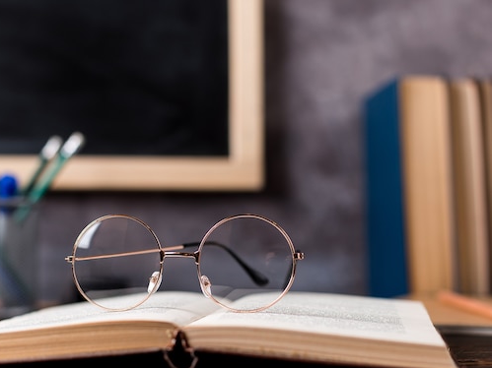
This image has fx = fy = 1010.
which is nearer, the open book at 212,331 or the pen at 51,171
Comparing the open book at 212,331 with the pen at 51,171, the nearer to the camera is the open book.

Report the longest visible dimension of the round eyeglasses at 217,259. [millimeters]
A ruler laid along the round eyeglasses at 217,259 would read about 150 mm.

Which is nearer to us in this shot, the blue book cover at 386,195 or the round eyeglasses at 217,259?
Comparing how far the blue book cover at 386,195 and the round eyeglasses at 217,259 are from the camera, the nearer is the round eyeglasses.

